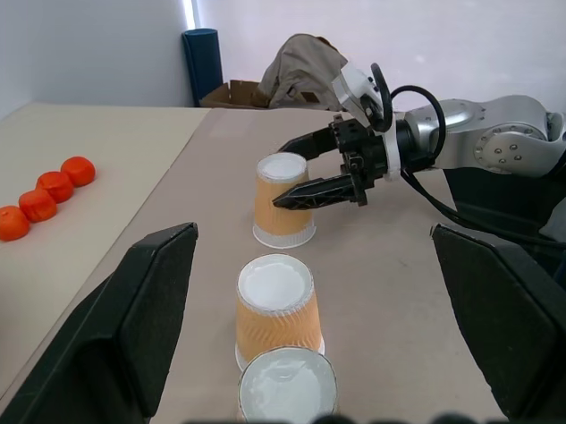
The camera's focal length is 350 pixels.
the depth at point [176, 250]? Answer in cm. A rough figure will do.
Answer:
It's about 8 centimetres away.
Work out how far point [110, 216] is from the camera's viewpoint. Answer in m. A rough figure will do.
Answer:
It's 0.43 metres away.
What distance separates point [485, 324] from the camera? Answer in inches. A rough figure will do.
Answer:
Maybe 3 inches.
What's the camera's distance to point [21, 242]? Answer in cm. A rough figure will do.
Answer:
Its depth is about 39 centimetres.
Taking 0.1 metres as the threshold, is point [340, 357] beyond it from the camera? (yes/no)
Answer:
Yes
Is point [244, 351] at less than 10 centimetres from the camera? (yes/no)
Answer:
No
